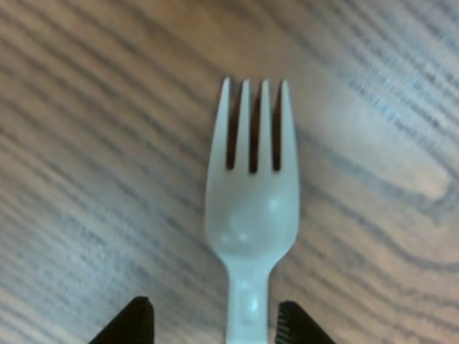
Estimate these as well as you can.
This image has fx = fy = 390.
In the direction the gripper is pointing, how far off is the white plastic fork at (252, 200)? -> 3.0 centimeters.
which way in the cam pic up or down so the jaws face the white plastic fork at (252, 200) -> Up.
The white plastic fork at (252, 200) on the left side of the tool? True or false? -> False.
